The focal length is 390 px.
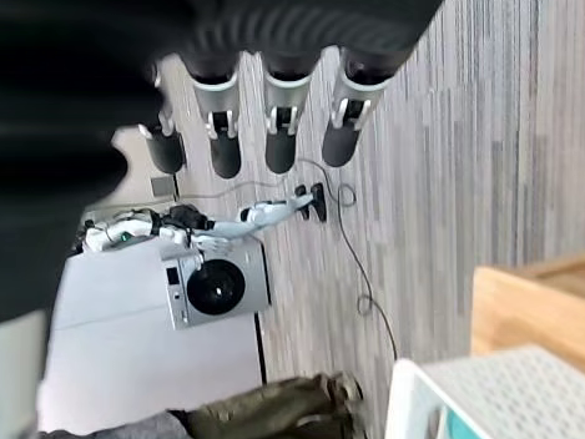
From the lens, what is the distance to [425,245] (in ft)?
3.499

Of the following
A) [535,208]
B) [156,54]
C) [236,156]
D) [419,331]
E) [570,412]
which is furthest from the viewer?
[419,331]

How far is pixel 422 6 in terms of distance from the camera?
0.083 m

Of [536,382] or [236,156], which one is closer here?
[236,156]

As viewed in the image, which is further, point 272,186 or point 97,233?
point 272,186

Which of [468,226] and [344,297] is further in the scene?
[344,297]

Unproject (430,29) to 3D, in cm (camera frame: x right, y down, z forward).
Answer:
(29.3, -40.9, 92.1)

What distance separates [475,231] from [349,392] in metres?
0.799

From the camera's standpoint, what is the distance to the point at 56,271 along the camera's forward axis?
0.235 feet

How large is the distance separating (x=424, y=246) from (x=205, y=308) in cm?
145.3

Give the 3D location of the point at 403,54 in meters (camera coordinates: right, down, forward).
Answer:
(0.025, -0.038, 0.098)

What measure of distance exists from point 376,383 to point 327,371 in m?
0.413

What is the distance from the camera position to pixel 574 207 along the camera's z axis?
746mm

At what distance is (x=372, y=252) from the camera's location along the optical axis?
4.240ft

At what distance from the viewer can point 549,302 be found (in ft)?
1.330

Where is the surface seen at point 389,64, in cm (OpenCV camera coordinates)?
(2.3, -3.8, 10.4)

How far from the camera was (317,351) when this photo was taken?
1851 millimetres

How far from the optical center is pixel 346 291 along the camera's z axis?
148.6cm

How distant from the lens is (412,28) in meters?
0.087

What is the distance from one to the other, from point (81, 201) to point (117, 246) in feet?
4.292

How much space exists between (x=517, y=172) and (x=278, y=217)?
72.9 centimetres

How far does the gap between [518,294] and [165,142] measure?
1.320ft

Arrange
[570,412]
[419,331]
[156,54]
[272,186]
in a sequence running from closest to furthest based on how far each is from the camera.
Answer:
[156,54]
[570,412]
[419,331]
[272,186]
